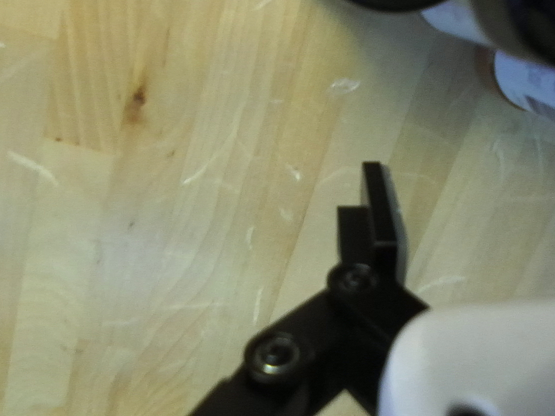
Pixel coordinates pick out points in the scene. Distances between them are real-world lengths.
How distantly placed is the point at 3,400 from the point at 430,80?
0.257m

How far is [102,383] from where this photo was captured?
27.7 cm

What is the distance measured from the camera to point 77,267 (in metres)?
0.250

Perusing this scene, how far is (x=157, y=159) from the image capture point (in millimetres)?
230

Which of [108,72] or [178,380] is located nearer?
[108,72]

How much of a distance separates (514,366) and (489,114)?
0.167m

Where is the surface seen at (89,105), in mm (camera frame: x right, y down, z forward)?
(-76, -42, 220)

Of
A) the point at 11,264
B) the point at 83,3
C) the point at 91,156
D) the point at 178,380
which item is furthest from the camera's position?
the point at 178,380

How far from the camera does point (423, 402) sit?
7.6 centimetres

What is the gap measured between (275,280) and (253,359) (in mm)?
149

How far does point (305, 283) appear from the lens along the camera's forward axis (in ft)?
0.838

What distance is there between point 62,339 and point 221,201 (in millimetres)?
105

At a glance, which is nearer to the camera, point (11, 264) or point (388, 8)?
point (388, 8)

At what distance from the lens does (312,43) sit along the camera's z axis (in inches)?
8.26

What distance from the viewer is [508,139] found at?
22.6 cm

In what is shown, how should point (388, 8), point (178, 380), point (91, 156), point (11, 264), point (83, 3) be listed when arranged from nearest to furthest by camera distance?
1. point (388, 8)
2. point (83, 3)
3. point (91, 156)
4. point (11, 264)
5. point (178, 380)

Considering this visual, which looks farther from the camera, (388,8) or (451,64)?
(451,64)

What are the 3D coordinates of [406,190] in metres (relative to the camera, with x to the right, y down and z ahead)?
(0.059, -0.008, 0.236)

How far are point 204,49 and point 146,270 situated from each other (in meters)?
0.105

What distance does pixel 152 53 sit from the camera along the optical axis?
0.212 metres

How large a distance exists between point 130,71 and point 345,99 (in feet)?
0.289

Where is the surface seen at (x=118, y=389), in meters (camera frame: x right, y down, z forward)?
(-0.079, 0.091, 0.279)

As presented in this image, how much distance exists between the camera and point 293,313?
117 millimetres
